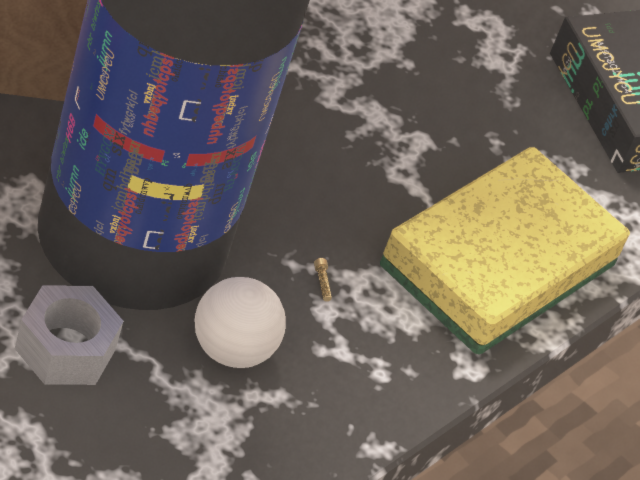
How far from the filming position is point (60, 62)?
115.6cm

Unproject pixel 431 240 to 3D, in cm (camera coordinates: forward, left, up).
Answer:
(113.7, -5.1, 0.0)

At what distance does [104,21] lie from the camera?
100.1 cm

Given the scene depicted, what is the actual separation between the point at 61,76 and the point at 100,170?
129 mm

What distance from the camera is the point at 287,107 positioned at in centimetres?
120.9

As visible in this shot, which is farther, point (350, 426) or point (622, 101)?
point (622, 101)

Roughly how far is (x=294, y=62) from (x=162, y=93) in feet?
0.773

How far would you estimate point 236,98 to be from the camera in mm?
1010

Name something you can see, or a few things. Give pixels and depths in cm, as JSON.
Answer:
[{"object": "sponge", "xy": [504, 249], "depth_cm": 114.5}, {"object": "nut", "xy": [60, 353], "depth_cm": 104.9}]

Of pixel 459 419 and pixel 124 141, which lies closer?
pixel 124 141

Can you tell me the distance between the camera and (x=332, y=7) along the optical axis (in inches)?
49.78

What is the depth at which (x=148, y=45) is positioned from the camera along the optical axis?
38.91 inches

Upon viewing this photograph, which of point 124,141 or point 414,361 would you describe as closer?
point 124,141

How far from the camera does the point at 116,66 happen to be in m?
1.006

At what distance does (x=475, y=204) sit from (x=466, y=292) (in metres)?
0.056

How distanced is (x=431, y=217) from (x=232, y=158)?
0.457ft

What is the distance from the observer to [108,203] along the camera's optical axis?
105.7cm

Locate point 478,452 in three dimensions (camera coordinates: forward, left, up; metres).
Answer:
(2.006, -0.128, -0.172)
